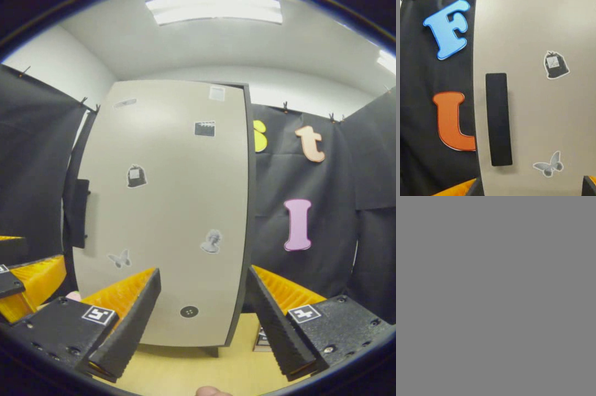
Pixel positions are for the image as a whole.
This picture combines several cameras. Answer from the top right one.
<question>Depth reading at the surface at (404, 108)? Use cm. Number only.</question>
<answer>92.2</answer>
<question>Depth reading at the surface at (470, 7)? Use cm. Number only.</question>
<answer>98.6</answer>
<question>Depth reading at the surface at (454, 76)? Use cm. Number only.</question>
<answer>92.9</answer>
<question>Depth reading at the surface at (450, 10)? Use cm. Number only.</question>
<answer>99.8</answer>
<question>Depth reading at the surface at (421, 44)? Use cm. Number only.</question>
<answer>98.5</answer>
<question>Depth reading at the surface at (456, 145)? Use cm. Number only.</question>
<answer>86.0</answer>
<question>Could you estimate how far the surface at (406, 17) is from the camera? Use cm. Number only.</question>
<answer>101.2</answer>
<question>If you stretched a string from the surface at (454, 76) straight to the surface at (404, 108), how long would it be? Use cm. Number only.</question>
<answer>31.9</answer>
